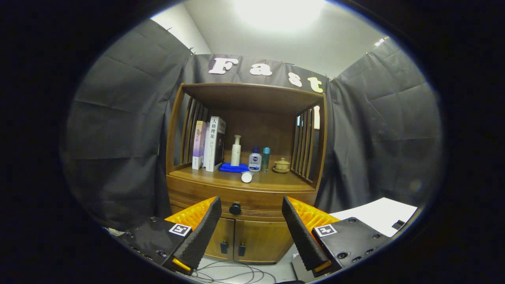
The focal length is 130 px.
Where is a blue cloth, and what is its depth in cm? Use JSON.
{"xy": [233, 168], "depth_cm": 58.0}
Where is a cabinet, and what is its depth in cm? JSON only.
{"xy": [242, 232], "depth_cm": 37.6}
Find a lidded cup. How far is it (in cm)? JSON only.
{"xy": [281, 165], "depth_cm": 64.6}
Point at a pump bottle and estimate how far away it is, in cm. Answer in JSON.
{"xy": [236, 150], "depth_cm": 63.7}
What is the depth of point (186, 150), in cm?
53.0
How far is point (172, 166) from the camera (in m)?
0.409
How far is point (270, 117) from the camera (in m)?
0.746
